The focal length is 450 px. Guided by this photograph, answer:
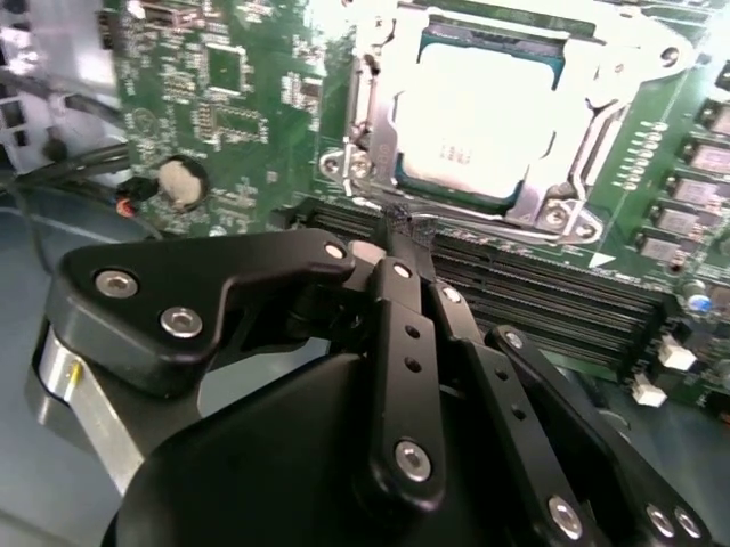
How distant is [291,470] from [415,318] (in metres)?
0.046

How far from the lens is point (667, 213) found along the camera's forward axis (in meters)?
0.138

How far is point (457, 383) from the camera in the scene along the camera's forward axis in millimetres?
97

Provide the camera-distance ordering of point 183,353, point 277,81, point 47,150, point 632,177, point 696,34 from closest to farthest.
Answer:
1. point 183,353
2. point 696,34
3. point 632,177
4. point 277,81
5. point 47,150

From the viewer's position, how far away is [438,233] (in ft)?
0.562

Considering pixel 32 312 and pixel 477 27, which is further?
pixel 32 312

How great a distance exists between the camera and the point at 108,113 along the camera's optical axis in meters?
0.210

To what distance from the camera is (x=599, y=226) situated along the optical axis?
0.151m

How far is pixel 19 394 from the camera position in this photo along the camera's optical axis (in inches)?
5.93

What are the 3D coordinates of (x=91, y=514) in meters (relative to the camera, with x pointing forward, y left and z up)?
(0.123, 0.075, -0.067)

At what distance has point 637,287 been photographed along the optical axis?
159 mm

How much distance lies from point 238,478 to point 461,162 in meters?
0.120

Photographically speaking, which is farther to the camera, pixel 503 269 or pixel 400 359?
pixel 503 269

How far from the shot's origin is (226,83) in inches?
6.61

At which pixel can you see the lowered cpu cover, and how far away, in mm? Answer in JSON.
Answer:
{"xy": [379, 120], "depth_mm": 150}

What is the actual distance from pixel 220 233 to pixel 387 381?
155mm

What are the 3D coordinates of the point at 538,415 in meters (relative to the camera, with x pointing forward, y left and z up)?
(0.102, -0.040, -0.033)

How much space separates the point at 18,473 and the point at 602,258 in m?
0.197
